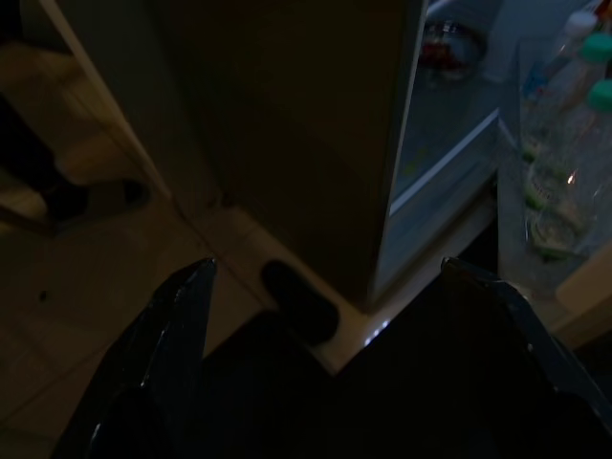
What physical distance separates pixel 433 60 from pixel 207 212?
55.6 cm

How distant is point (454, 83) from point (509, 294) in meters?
0.662

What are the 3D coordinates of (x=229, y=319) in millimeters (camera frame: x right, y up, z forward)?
(-153, -175, 740)

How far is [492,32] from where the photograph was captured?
0.603 m

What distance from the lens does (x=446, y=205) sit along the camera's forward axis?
2.195 ft

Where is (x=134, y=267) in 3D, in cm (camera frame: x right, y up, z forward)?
(-37.6, -8.3, 83.1)

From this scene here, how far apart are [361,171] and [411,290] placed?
0.413 meters

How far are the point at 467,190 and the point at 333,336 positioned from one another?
354mm

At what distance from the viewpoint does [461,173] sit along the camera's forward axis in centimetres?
59.6

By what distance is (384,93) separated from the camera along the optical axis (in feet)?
0.930

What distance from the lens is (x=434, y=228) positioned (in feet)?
2.311

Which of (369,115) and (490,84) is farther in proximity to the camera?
(490,84)

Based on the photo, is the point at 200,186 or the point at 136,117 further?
the point at 200,186

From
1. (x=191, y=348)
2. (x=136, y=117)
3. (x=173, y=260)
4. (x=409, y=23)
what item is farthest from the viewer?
(x=173, y=260)

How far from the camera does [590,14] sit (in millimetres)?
467

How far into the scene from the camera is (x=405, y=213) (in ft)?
1.735

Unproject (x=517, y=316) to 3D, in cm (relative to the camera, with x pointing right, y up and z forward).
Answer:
(4.0, -1.7, 7.5)

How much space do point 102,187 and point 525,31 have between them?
0.879 m

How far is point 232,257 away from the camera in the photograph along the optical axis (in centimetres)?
81.2

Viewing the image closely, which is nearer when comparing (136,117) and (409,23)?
(409,23)

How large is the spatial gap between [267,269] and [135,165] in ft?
1.513

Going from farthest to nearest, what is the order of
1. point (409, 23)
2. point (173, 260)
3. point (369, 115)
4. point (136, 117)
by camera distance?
point (173, 260)
point (136, 117)
point (369, 115)
point (409, 23)

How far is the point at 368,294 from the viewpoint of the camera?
0.624 m
